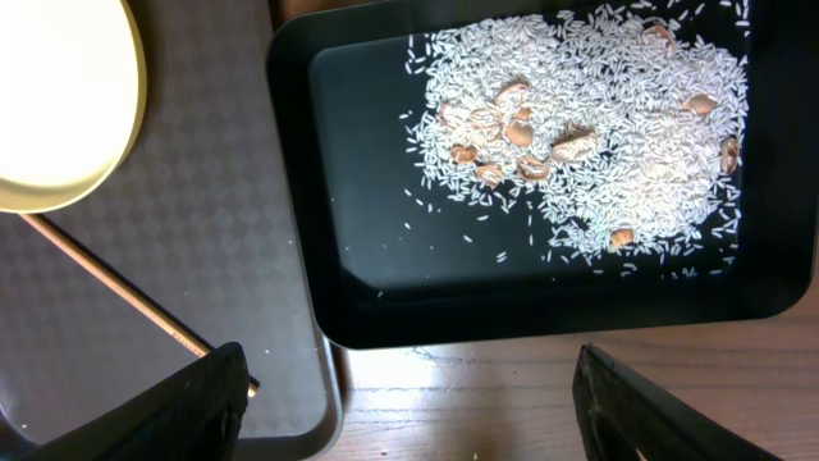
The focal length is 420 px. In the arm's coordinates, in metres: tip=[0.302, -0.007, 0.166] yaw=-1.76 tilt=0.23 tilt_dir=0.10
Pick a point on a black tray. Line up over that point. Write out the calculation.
Black tray: at (342, 88)
Where the gripper would land: (425, 226)
Gap right in the image: about -0.051 m
Gap up in the image: about 0.084 m
Image right, in the arm's axes = (cos(yaw), sin(yaw)) = (cos(-1.76), sin(-1.76)) = (-0.188, -0.982)
Image up, in the arm's axes = (-sin(yaw), cos(yaw)) = (0.982, -0.188)
Move = gap right * image right + gap up * image up = -0.051 * (-0.188, -0.982) + 0.084 * (0.982, -0.188) = (0.092, 0.034) m
New position = tip + move = (0.302, -0.007) + (0.092, 0.034) = (0.394, 0.027) m
Distance to move = sqrt(0.092^2 + 0.034^2) = 0.098 m
Lined up already (within 0.02 m)? 0.098 >= 0.02, so no
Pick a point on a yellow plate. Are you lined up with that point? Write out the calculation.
Yellow plate: at (72, 96)
Where the gripper would land: (425, 226)
Gap right in the image: about -0.227 m
Gap up in the image: about 0.082 m
Image right, in the arm's axes = (cos(yaw), sin(yaw)) = (cos(-1.76), sin(-1.76)) = (-0.188, -0.982)
Image up, in the arm's axes = (-sin(yaw), cos(yaw)) = (0.982, -0.188)
Move = gap right * image right + gap up * image up = -0.227 * (-0.188, -0.982) + 0.082 * (0.982, -0.188) = (0.123, 0.207) m
New position = tip + move = (0.302, -0.007) + (0.123, 0.207) = (0.425, 0.200) m
Distance to move = sqrt(0.123^2 + 0.207^2) = 0.241 m
Lined up (within 0.02 m)? 0.241 >= 0.02, so no
